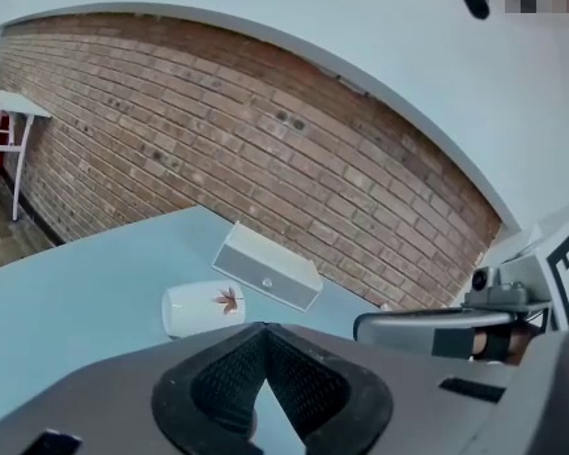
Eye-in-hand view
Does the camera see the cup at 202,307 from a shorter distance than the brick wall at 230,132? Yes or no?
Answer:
yes
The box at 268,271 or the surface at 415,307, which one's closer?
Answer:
box at 268,271
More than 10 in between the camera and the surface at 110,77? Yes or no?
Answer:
yes
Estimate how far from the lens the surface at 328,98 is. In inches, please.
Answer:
24.8
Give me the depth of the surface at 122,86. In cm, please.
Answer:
59.6
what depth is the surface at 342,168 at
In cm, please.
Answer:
68.0
